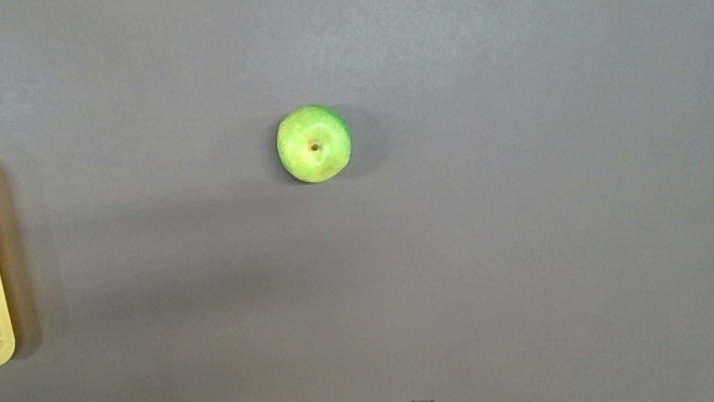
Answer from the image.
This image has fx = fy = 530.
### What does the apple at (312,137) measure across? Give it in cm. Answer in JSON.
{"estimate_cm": 7.5}

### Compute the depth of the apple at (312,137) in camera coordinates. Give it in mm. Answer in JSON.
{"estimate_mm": 533}

